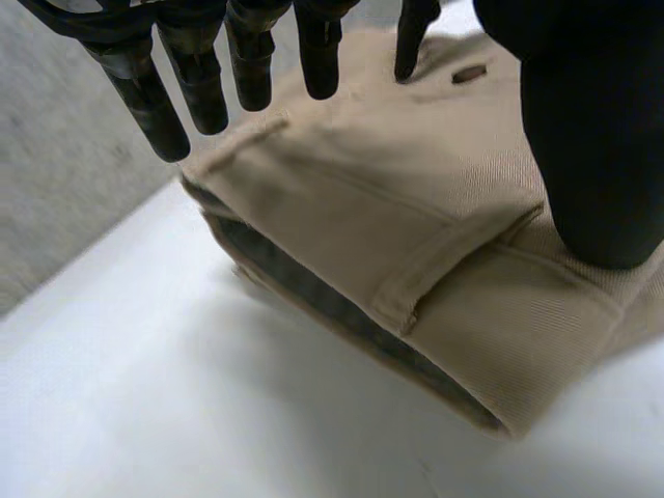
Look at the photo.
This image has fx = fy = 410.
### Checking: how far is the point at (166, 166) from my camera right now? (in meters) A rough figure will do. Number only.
0.62

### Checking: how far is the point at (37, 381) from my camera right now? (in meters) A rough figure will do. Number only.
0.28

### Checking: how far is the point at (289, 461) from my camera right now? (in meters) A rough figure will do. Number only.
0.17

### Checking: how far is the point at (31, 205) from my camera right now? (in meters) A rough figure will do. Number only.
0.50

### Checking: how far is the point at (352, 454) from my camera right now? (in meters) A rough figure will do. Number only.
0.16

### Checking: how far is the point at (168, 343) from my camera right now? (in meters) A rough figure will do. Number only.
0.25

